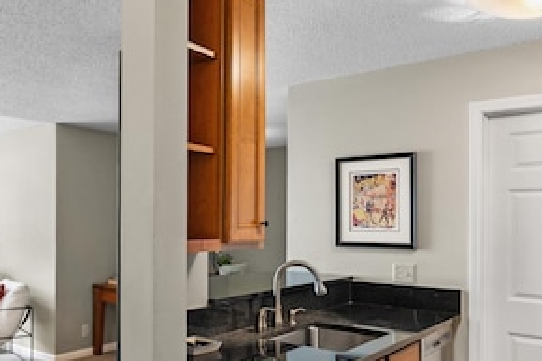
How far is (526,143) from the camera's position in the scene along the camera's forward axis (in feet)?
10.7

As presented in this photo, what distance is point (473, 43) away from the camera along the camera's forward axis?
10.5ft

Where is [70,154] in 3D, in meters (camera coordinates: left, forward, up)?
(2.01, 5.24, 0.27)

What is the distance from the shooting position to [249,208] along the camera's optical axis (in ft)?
6.81

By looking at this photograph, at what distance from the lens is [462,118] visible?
11.0 ft

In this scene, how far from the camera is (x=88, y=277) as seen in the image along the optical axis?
537cm

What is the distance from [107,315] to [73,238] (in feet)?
2.93

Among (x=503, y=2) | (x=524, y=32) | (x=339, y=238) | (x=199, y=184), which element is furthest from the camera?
(x=339, y=238)

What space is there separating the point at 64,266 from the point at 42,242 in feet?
1.15

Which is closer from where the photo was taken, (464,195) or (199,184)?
(199,184)

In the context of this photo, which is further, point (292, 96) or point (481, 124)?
point (292, 96)

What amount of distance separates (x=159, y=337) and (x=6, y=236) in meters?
5.01

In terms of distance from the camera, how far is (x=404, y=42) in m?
3.12

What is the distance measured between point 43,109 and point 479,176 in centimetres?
332

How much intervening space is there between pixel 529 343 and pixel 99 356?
3800mm

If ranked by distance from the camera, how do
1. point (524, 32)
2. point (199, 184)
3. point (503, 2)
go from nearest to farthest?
point (199, 184) < point (503, 2) < point (524, 32)

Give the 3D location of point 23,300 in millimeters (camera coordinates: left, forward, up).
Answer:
(2367, 4830, -1147)

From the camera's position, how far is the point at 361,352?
218 centimetres

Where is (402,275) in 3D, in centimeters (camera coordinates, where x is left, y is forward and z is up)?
(-74, 344, -58)

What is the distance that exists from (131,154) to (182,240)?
0.24m

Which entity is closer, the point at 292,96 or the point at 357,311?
the point at 357,311

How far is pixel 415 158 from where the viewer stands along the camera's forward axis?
344 cm

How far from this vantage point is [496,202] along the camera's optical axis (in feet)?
10.9
